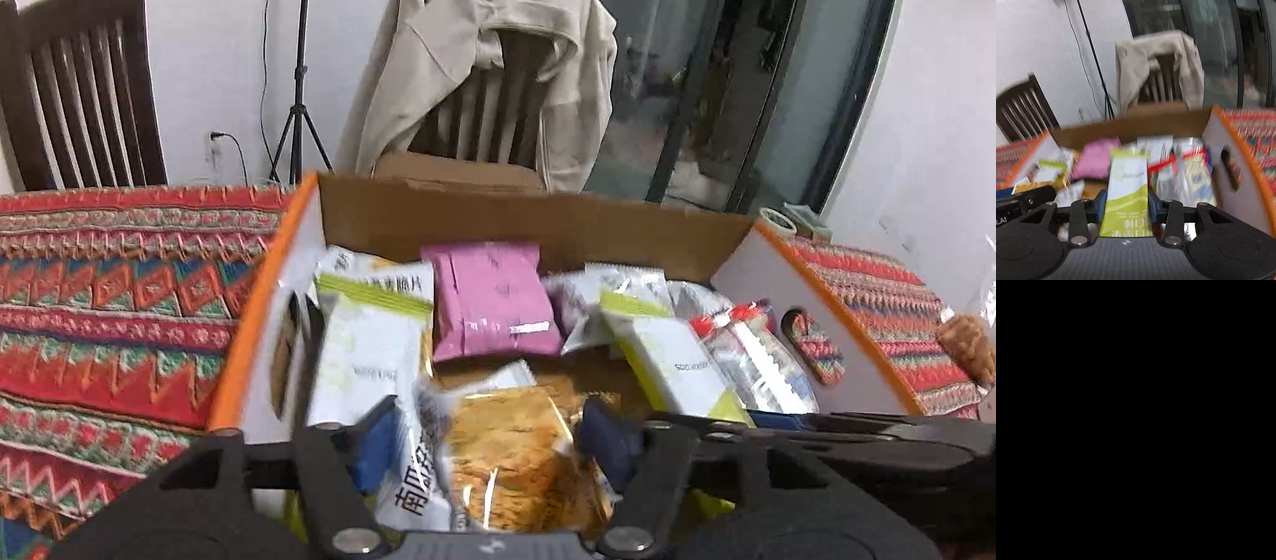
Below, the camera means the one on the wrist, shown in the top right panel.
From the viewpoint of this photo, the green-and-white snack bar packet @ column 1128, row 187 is 13.7 cm away.
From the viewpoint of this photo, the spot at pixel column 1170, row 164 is 20.1 cm away.
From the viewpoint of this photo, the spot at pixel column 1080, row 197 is 20.0 cm away.
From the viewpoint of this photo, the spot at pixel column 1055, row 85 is 104.4 cm away.
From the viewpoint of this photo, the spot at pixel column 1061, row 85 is 111.2 cm away.
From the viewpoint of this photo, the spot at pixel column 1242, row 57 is 133.0 cm away.
